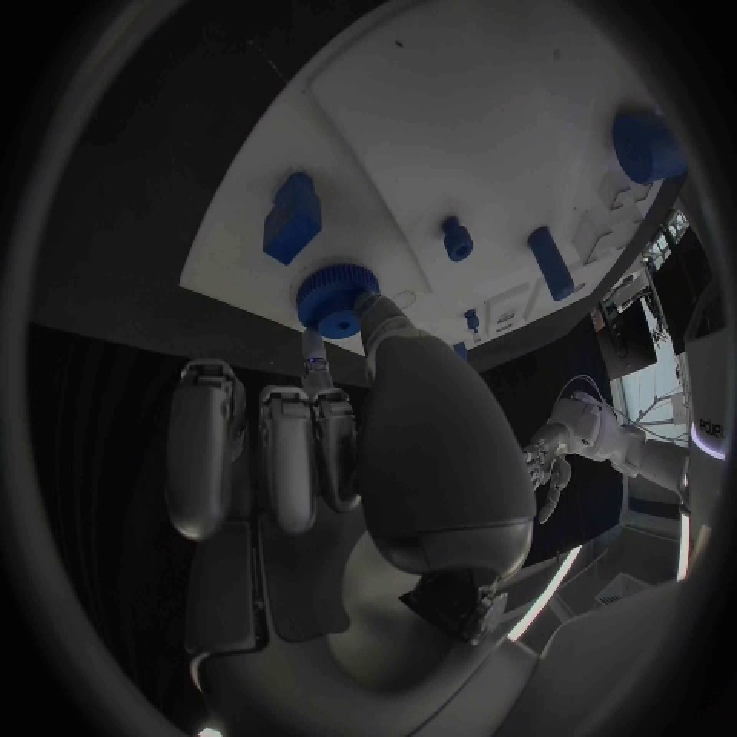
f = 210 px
what is distance of the small blue peg located at 455,237 to the camera
Tell me briefly.
Answer: It's 8.2 centimetres away.
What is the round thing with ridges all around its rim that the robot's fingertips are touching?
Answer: It is a gear.
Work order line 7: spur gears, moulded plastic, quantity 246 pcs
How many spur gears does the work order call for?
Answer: 246 pcs
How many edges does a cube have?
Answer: A cube has twelve edges.
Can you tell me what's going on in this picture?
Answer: A robot hand reaches for a toothed wheel on a pale work surface holding several other plastic parts, with another robotic hand visible off to the right.
how far is the small blue peg located at 455,237 from point 493,257 in real life
Tell me briefly.
Answer: I'd say 5.7 centimetres.
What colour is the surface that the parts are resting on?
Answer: The surface is white, though it looks greyish in the dim light.
